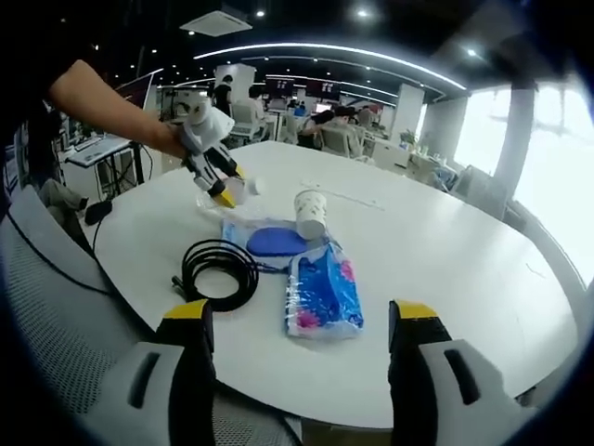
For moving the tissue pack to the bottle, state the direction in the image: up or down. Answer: Up.
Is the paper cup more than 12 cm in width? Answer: No.
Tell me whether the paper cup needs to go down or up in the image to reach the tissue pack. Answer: Down.
